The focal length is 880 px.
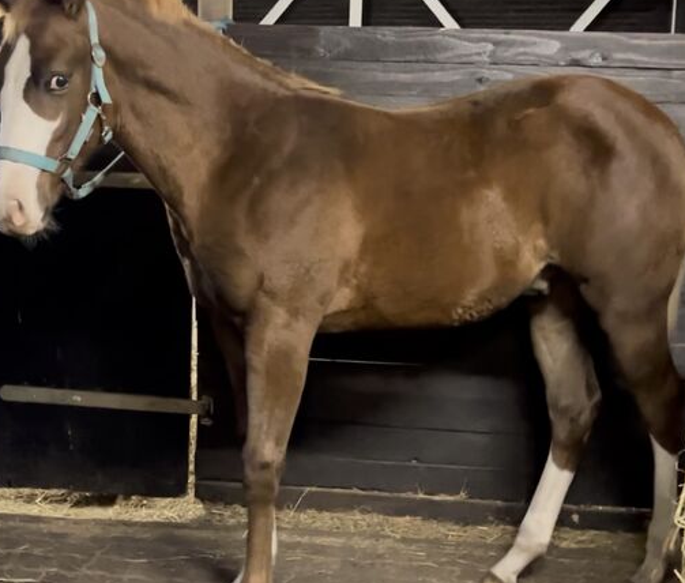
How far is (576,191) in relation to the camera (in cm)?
223

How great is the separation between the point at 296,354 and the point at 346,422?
35.1 inches

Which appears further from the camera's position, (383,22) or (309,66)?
(383,22)

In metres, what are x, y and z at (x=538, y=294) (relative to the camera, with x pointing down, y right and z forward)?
(0.01, 0.56, 2.52)

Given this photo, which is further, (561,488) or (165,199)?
(561,488)

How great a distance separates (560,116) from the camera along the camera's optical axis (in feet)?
7.35

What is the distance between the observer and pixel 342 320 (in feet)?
7.31

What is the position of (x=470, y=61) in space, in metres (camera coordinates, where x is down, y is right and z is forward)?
(-0.68, 0.38, 2.62)

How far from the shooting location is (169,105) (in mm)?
2019

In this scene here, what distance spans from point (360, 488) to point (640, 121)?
4.73ft

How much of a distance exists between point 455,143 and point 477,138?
6cm

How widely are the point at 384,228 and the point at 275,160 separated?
31 centimetres

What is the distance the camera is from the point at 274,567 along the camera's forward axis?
2516 mm

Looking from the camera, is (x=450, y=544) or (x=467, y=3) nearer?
(x=450, y=544)

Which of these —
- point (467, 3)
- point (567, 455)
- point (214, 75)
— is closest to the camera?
point (214, 75)

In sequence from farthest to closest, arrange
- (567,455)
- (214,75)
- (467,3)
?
(467,3) > (567,455) > (214,75)

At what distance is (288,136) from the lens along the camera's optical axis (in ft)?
6.90

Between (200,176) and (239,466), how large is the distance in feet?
3.93

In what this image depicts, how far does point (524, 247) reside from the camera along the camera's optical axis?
2245 millimetres

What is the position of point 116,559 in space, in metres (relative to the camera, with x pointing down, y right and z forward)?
(0.77, -0.65, 2.57)

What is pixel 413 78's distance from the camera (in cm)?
264

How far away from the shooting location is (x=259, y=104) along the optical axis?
2.12 m

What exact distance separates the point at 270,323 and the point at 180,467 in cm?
111
